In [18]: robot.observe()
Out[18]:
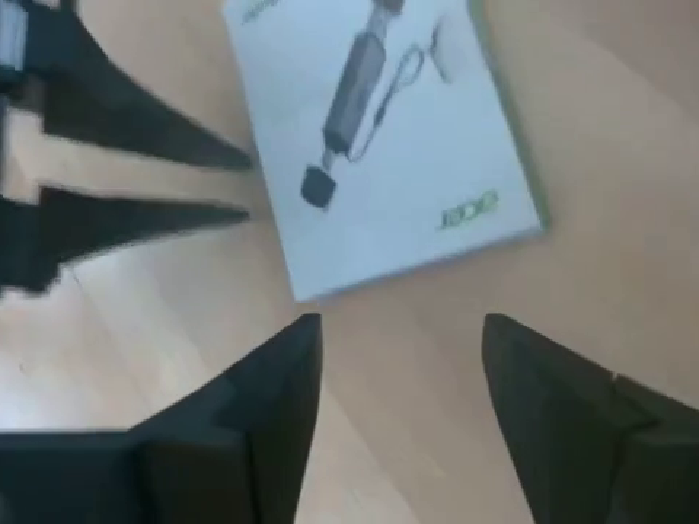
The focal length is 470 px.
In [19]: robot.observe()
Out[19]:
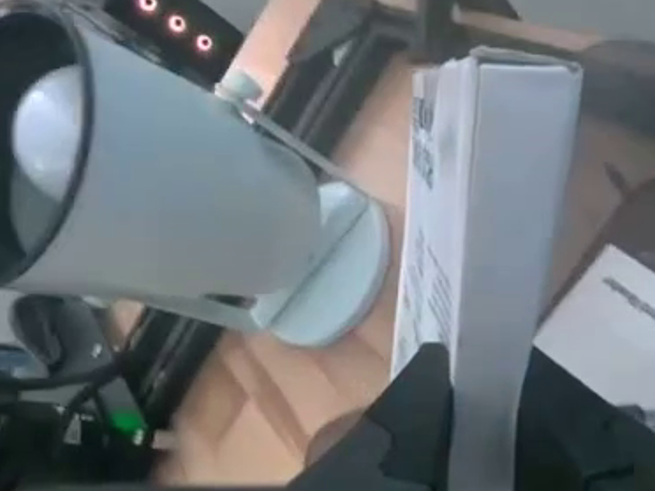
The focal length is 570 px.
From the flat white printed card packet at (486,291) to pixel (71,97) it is 184 millimeters.
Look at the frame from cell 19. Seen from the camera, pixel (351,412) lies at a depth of 301 millimeters.
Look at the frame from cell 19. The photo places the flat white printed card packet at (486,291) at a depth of 75 millimeters.
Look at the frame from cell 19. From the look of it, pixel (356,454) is 61 millimeters from the camera.
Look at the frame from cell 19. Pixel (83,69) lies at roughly 205 millimeters from the camera.
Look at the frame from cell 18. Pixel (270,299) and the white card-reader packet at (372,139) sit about 81 millimeters from each other.
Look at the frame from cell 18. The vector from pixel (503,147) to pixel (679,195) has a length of 47 millimeters.
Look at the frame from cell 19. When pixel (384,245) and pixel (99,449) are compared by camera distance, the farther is pixel (99,449).
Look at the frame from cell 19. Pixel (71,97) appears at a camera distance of 213 millimeters.
